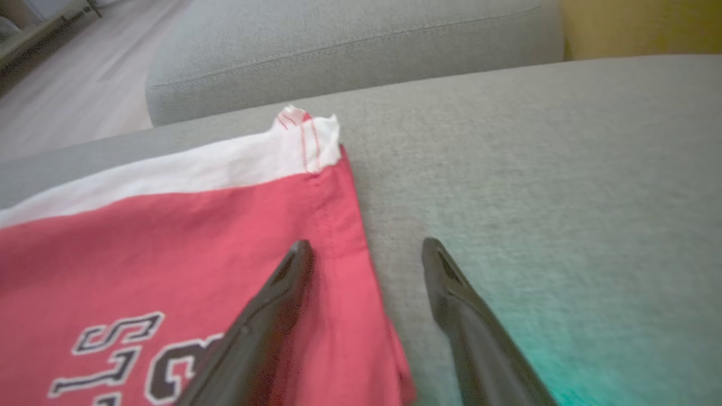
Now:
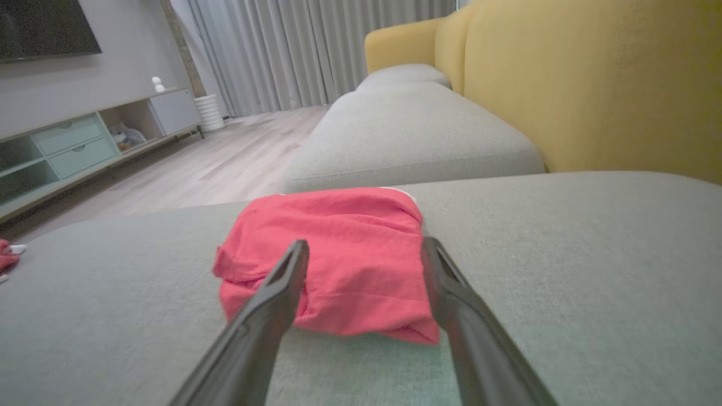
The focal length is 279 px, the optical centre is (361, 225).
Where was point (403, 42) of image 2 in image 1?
out of view
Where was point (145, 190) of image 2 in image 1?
[36, 104]
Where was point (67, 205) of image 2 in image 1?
out of view
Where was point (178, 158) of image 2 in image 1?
[71, 51]
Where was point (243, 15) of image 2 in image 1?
out of view
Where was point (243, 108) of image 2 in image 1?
out of view
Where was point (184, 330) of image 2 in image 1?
out of view
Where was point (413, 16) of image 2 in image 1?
out of view
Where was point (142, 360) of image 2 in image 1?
out of view
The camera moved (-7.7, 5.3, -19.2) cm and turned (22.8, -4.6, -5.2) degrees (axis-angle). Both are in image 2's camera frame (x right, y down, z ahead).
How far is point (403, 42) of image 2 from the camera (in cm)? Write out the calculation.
Match in image 1: out of view, so can't triangulate
Depth ~ 238.6 cm
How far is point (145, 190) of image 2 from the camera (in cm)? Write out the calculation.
Match in image 1: (36, 104)
Lens distortion: too large to triangulate
Depth ~ 174.4 cm
